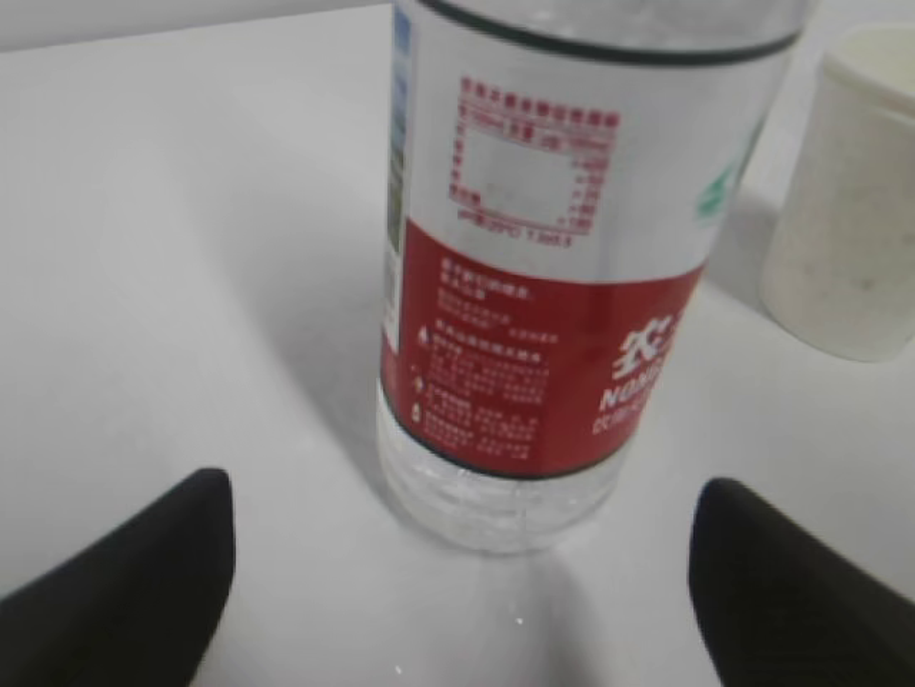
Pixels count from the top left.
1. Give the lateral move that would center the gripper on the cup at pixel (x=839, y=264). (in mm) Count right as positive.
+104
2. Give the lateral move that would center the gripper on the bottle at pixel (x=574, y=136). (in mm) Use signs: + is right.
+13
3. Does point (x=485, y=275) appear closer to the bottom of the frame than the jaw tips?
no
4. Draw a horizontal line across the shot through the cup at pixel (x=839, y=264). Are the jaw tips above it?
no
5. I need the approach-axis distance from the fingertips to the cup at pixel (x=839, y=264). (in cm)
9.3
